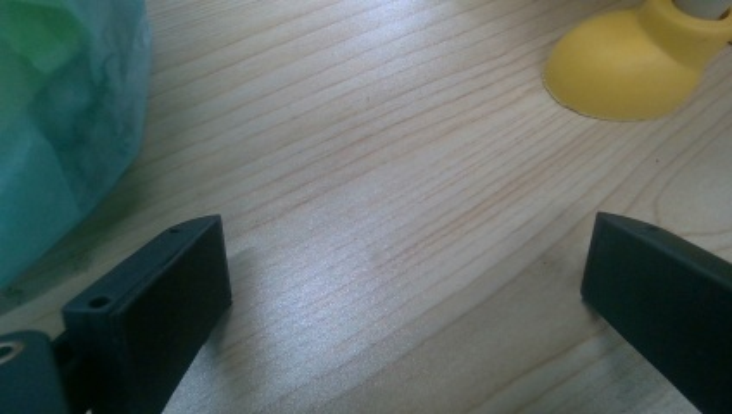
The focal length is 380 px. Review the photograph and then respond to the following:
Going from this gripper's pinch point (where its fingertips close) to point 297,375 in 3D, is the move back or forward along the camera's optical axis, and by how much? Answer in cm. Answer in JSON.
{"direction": "back", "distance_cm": 2.0}

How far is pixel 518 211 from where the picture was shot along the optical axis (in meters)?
0.112

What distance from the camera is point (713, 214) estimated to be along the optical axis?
4.36 inches

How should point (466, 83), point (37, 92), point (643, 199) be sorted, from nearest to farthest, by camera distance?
1. point (37, 92)
2. point (643, 199)
3. point (466, 83)

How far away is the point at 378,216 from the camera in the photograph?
11.2 centimetres

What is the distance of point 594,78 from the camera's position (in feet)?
0.392

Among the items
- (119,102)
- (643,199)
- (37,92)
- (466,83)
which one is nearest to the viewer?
(37,92)

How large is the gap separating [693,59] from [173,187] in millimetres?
163

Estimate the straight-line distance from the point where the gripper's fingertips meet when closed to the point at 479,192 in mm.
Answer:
28

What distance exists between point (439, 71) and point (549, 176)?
2.14 inches

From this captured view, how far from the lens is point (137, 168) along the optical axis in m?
0.120

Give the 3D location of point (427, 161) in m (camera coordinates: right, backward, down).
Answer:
(0.019, -0.120, -0.015)

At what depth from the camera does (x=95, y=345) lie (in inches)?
2.04

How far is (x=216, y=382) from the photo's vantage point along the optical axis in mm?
93

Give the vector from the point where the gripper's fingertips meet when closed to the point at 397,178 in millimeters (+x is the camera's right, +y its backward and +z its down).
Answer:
(0, -4, -16)

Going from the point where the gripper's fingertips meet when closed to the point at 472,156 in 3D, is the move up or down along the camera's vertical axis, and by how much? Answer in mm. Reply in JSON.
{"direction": "up", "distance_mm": 24}

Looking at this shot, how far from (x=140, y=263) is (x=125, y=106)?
0.051m

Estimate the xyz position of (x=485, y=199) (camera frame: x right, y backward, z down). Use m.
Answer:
(0.036, -0.114, -0.002)

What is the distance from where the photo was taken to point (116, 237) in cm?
11.0

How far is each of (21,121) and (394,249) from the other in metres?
0.086

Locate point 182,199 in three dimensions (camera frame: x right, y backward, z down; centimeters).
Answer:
(-5.7, -11.5, -0.2)

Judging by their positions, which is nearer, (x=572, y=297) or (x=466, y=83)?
(x=572, y=297)

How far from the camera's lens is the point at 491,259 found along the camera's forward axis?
106 mm

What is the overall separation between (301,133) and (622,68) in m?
0.103

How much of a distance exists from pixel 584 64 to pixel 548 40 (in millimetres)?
29

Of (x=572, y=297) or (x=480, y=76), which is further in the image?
(x=480, y=76)

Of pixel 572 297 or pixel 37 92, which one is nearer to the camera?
pixel 37 92
